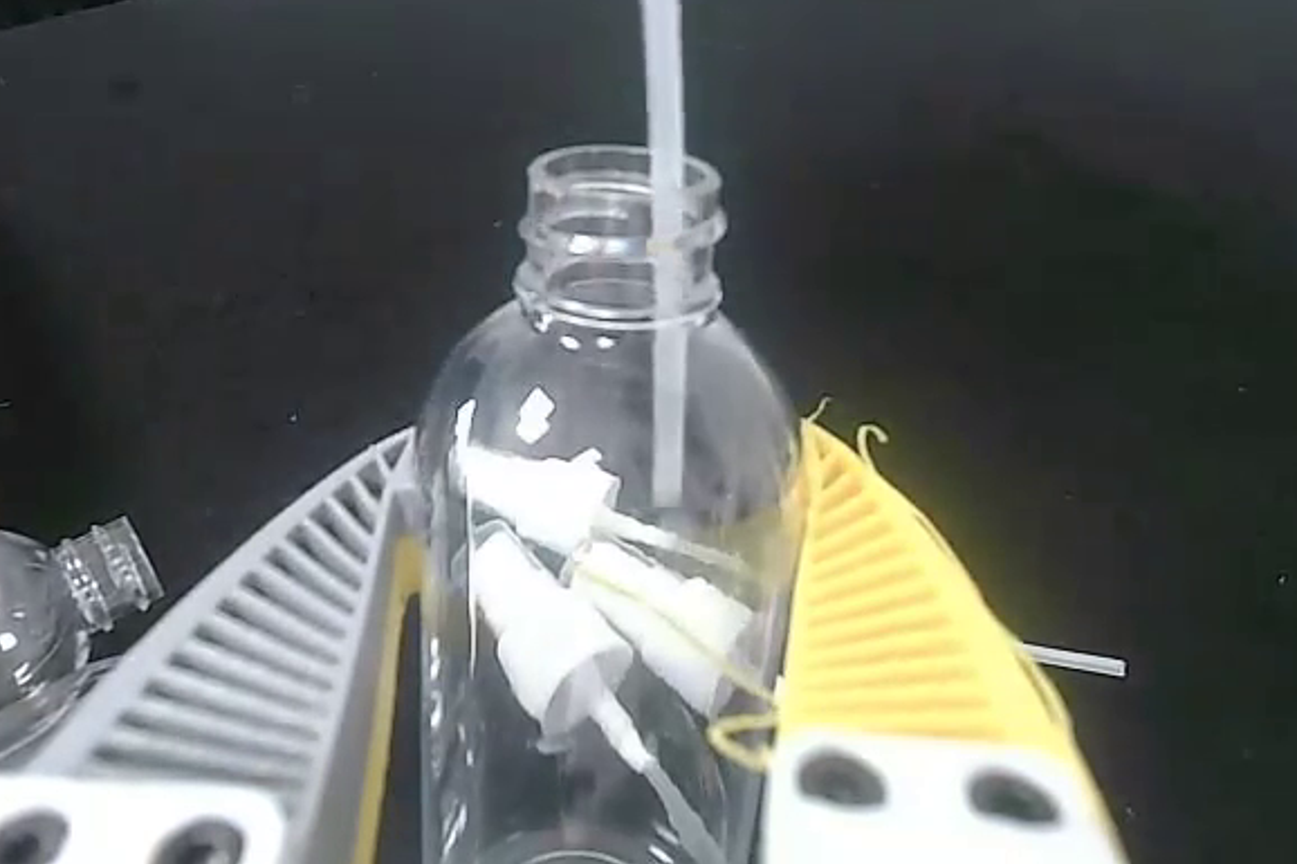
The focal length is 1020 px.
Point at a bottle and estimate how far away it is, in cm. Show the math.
Location: (602, 613)
Edge pixels: (429, 506), (784, 506)
Size in pixels = 784 - 429 = 355 px
Physical size: about 3.8 cm
Distance = focal length * physical size / size in pixels = 1020 * 3.8 / 355 = 10.9 cm
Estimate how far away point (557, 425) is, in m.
0.104
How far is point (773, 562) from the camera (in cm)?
10.8
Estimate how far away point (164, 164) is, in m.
0.362
